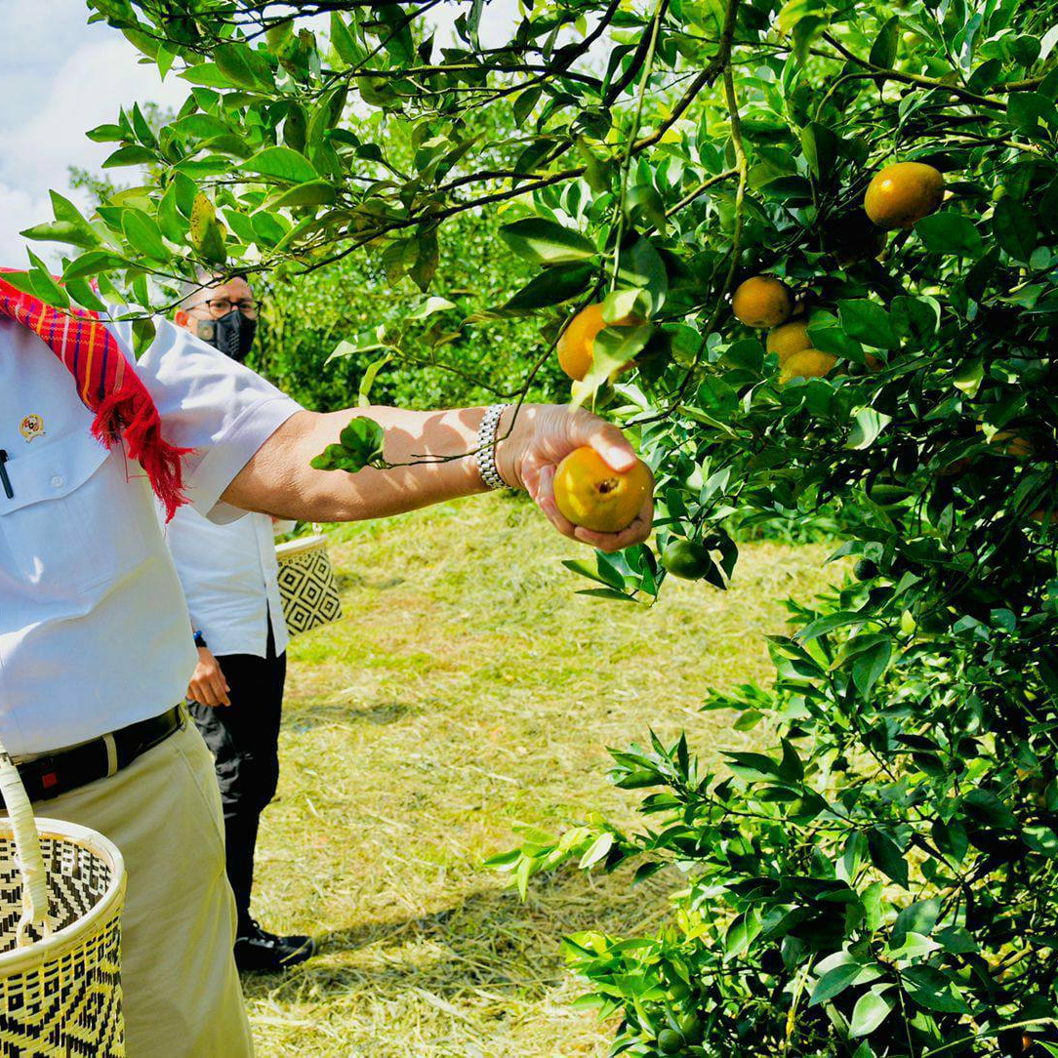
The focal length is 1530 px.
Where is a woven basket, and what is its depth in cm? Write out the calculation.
Pixel: (307, 584)
Edge pixels: (303, 537), (310, 630)
Apparent size = sqrt((310 - 303)**2 + (630 - 537)**2) = 93 px
Physical size ~ 23.6 cm
Distance = focal length * physical size / apparent size = 1530 * 23.6 / 93 = 388.3 cm
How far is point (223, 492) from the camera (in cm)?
194.7
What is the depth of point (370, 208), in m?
1.395
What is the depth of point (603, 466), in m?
1.343
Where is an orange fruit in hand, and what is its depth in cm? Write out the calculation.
Pixel: (599, 492)
Edge pixels: (556, 481), (646, 502)
Apparent size = sqrt((646 - 556)**2 + (502 - 481)**2) = 92 px
Physical size ~ 8.1 cm
Distance = focal length * physical size / apparent size = 1530 * 8.1 / 92 = 134.7 cm
